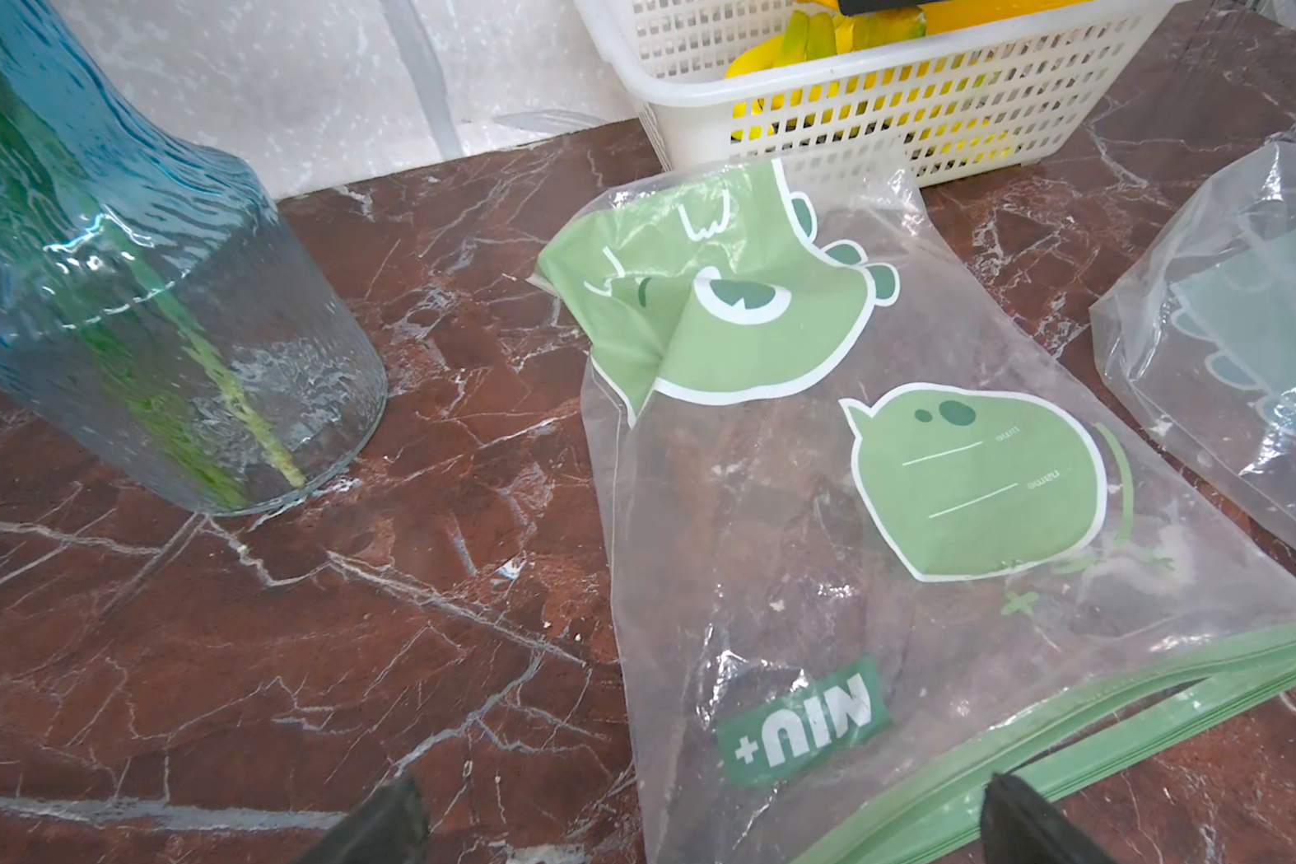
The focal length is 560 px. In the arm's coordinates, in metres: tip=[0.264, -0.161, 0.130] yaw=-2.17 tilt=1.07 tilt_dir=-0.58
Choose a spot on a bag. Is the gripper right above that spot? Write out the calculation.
Bag: at (872, 677)
Spot straight below the gripper: (715, 850)
Error right in the image ≈ 0.063 m
Error up in the image ≈ 0.054 m
Image right, in the arm's axes = (cos(yaw), sin(yaw)) = (cos(-2.17), sin(-2.17)) = (-0.564, -0.826)
Image up, in the arm's axes = (-sin(yaw), cos(yaw)) = (0.826, -0.564)
Move = error right * image right + error up * image up = 0.063 * (-0.564, -0.826) + 0.054 * (0.826, -0.564) = (0.009, -0.082) m
Target = tip + move = (0.264, -0.161) + (0.009, -0.082) = (0.273, -0.243) m
Distance to move = sqrt(0.009^2 + (-0.082)^2) = 0.082 m
Lined up (within 0.02 m)? 0.082 >= 0.02, so no
